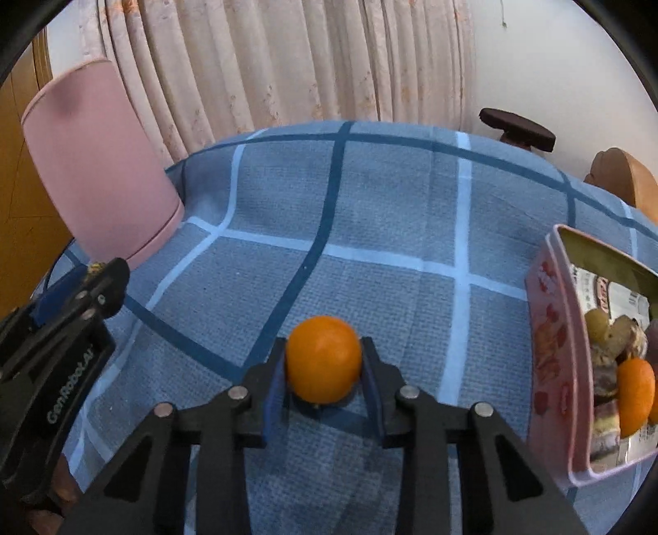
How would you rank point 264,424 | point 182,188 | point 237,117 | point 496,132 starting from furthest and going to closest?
point 496,132 > point 237,117 > point 182,188 > point 264,424

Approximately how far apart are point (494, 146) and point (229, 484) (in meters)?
0.253

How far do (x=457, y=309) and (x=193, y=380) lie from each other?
0.528 ft

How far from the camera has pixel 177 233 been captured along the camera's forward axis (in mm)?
228

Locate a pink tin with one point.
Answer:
[553, 350]

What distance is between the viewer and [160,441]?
0.157 ft

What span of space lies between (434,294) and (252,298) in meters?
0.115

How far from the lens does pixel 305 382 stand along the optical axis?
98 millimetres

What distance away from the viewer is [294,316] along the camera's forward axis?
0.147 meters

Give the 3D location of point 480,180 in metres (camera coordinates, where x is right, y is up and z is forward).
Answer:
(0.120, 0.077, 0.152)

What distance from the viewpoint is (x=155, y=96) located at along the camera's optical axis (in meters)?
0.485

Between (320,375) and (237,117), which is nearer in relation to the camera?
(320,375)

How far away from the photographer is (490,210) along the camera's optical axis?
0.152m

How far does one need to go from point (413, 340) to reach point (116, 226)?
0.267 m

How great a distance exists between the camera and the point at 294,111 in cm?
86.5

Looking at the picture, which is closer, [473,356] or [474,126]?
[473,356]

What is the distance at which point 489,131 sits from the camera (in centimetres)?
157.2

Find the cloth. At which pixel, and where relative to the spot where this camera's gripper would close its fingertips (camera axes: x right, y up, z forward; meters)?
(370, 206), offset (0.036, 0.093, 0.053)

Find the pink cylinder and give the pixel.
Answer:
(99, 165)

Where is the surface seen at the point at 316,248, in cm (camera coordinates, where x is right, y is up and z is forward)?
(-0.3, 2.4, 18.3)
